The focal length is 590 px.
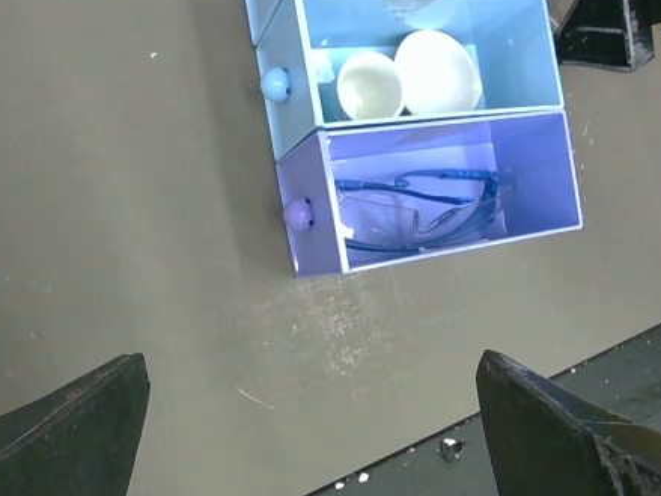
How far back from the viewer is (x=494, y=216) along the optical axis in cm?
42.6

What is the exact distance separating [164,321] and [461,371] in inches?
8.12

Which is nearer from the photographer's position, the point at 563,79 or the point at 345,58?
the point at 345,58

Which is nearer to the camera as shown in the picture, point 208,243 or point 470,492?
point 208,243

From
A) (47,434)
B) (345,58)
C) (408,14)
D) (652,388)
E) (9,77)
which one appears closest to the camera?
(47,434)

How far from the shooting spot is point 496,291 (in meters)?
0.428

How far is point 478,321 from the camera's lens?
0.419m

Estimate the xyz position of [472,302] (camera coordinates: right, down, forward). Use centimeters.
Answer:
(10.0, 3.9, 42.0)

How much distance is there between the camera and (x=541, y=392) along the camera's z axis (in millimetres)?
111

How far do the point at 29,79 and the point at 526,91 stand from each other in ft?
0.990

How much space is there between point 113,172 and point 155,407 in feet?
0.453

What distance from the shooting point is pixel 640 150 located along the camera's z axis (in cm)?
49.6

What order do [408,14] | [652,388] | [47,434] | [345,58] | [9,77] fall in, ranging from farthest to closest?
[652,388], [345,58], [408,14], [9,77], [47,434]

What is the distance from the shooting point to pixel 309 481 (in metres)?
0.360

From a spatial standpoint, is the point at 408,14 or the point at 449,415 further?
the point at 449,415

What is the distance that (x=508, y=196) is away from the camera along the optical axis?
422 millimetres

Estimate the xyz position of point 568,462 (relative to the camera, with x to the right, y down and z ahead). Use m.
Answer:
(0.039, 0.035, 0.095)

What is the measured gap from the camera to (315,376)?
370mm

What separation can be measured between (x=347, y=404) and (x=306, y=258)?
3.98 inches

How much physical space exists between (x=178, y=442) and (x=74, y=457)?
24.8 centimetres

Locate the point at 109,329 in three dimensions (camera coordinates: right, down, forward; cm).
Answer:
(-12.6, 4.6, 32.7)

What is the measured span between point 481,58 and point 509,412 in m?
0.354

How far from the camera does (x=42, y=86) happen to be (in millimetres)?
329
